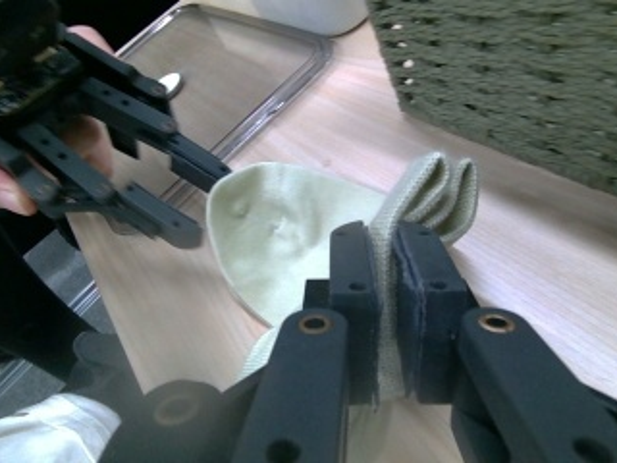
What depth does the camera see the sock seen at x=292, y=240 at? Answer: 185 millimeters
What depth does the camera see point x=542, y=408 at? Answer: 49 millimeters
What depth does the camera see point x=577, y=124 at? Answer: 146 millimeters
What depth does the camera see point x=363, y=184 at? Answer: 221 millimeters
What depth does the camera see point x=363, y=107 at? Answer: 257 millimeters
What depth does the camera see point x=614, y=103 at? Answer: 129 millimeters
